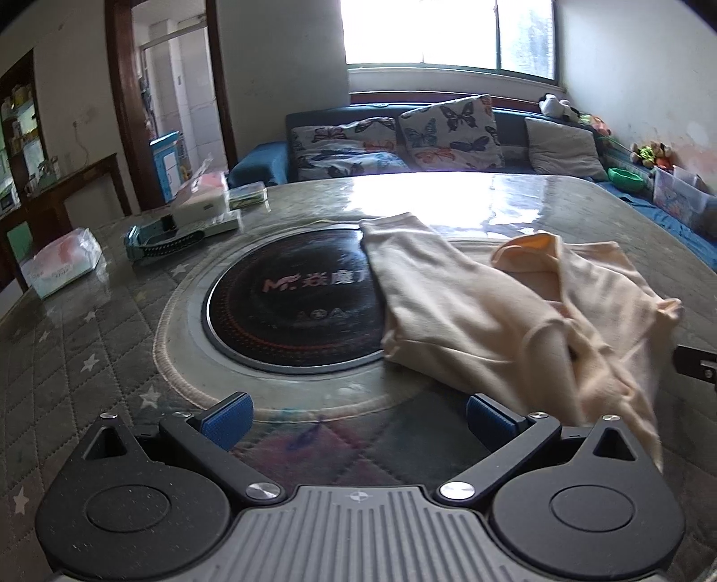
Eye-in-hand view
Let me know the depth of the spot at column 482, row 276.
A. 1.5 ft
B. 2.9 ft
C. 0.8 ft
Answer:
C.
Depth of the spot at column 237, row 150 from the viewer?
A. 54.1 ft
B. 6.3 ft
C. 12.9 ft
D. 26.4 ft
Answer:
B.
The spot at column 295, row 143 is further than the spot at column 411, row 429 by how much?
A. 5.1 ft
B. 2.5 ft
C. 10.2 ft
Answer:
A.
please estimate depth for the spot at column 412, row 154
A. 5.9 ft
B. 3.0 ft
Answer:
A.
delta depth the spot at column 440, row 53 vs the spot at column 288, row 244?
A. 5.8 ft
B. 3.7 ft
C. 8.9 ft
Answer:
A.
